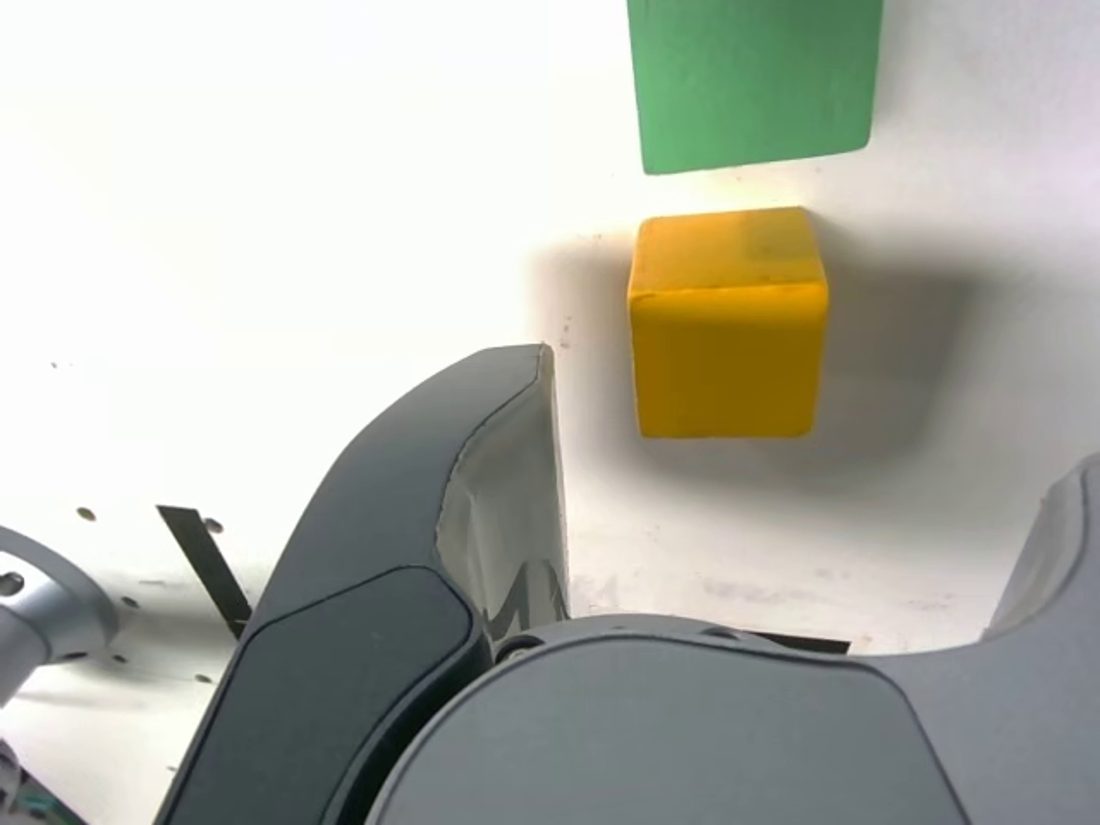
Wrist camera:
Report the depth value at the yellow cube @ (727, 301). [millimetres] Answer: 138 millimetres.
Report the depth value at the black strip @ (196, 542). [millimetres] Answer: 297 millimetres.
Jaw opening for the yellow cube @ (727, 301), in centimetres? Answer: 3.9 centimetres.
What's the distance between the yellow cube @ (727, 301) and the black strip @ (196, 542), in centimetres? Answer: 26.2 centimetres.
